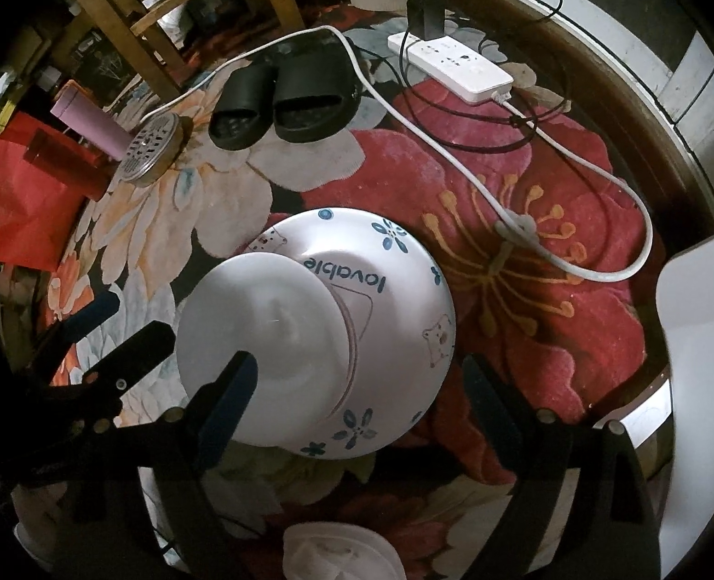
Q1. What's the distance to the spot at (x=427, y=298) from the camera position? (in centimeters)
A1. 19 centimeters.

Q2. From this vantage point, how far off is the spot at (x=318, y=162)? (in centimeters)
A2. 29 centimeters.

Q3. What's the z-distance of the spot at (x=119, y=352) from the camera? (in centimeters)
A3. 9 centimeters.

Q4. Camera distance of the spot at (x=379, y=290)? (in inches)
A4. 9 inches.

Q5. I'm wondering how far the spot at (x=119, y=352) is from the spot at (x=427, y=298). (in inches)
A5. 7 inches.

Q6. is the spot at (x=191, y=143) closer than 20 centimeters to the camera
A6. Nope.

